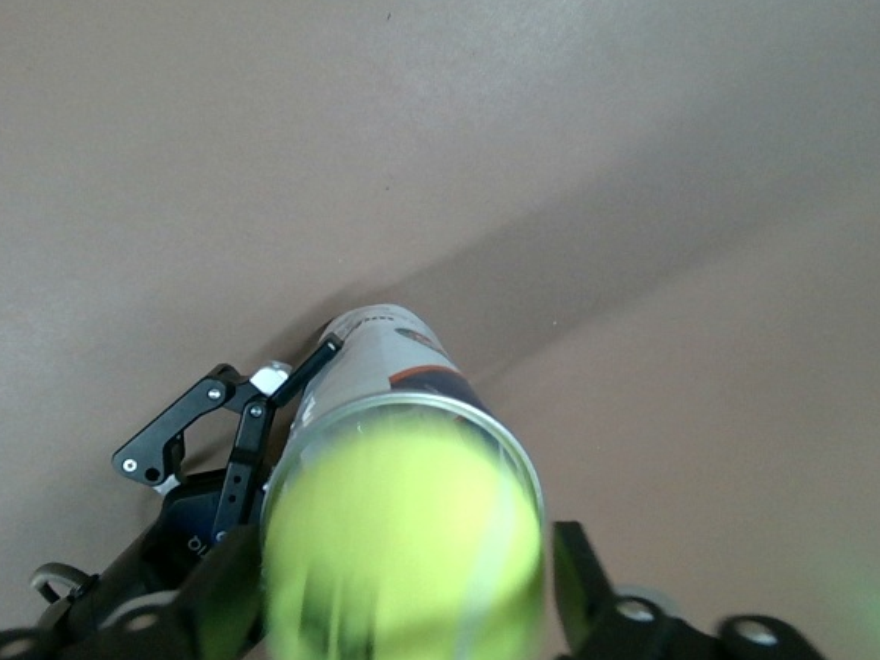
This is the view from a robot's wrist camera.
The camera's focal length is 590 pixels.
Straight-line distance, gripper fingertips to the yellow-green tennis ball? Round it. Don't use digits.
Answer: Four centimetres.
